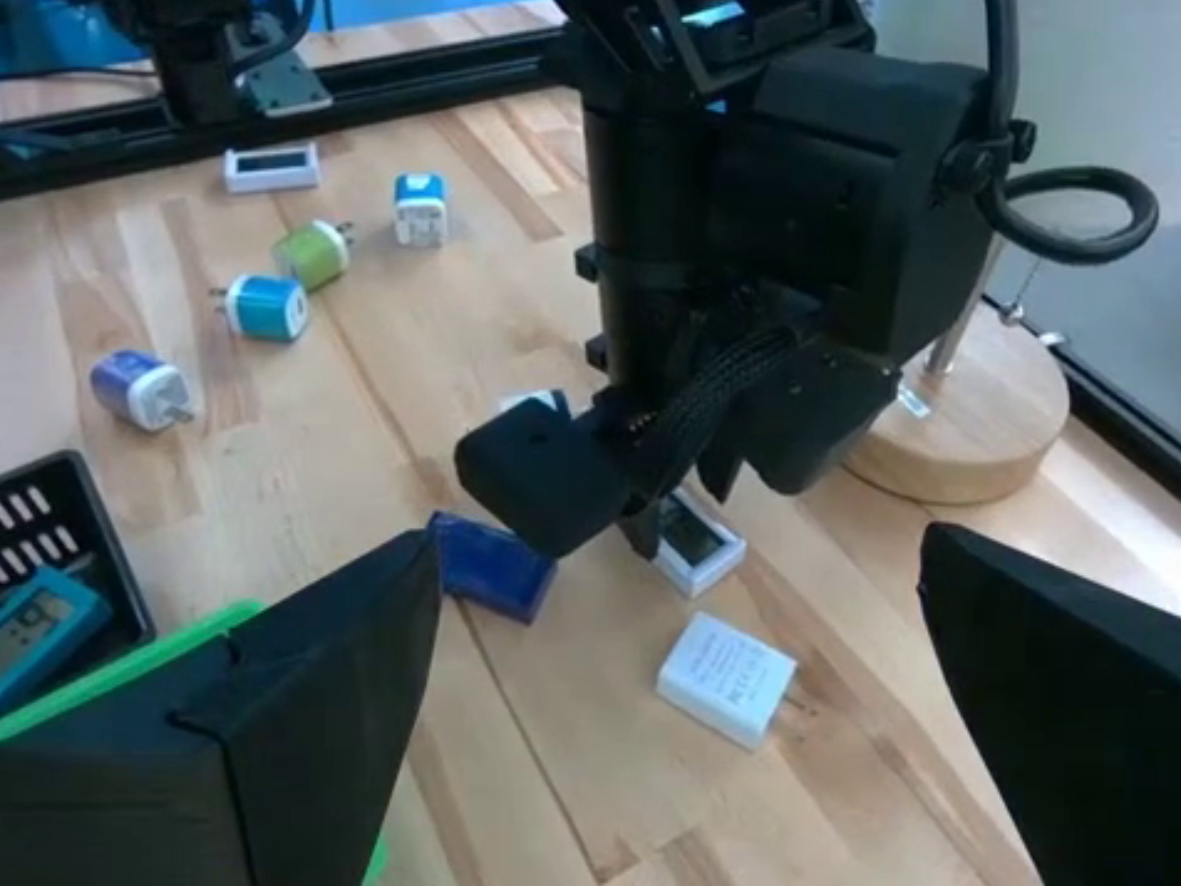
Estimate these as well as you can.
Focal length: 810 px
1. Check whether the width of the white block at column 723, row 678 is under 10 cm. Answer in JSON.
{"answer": true}
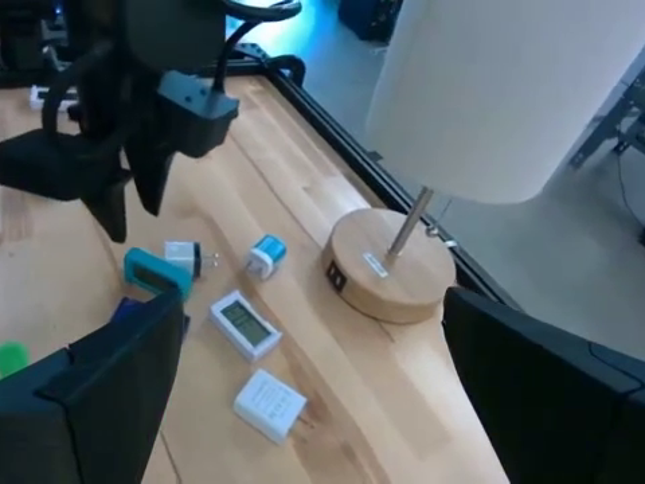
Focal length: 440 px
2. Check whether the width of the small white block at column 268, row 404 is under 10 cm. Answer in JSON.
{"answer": true}
